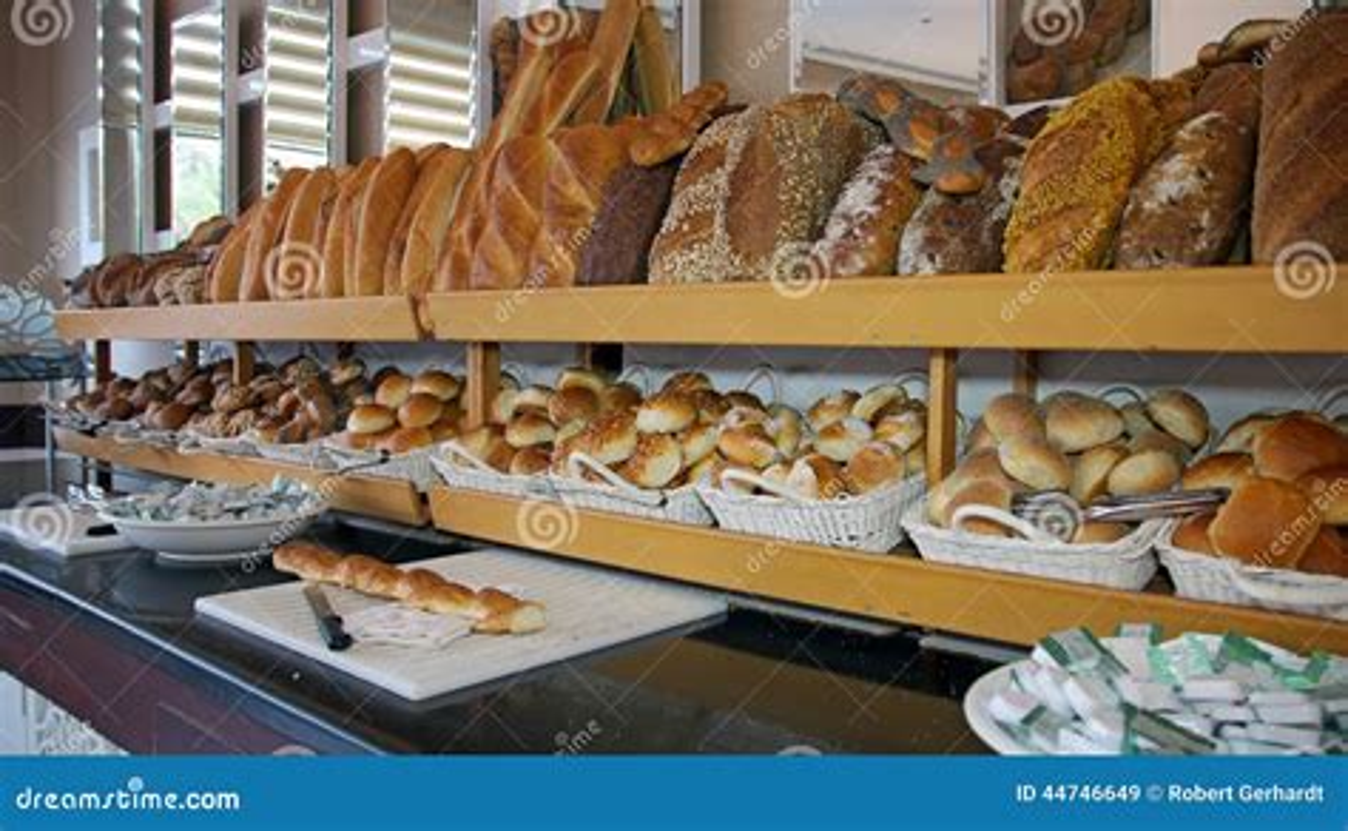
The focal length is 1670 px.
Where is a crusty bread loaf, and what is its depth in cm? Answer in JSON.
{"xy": [757, 192], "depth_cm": 197.1}
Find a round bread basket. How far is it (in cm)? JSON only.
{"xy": [1036, 550], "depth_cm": 167.8}
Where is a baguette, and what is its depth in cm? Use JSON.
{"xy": [413, 590], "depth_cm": 191.1}
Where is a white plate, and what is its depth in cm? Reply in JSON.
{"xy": [211, 536], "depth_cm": 223.1}
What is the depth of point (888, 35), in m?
2.146
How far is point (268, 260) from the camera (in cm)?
270.8
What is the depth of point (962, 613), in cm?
173.4
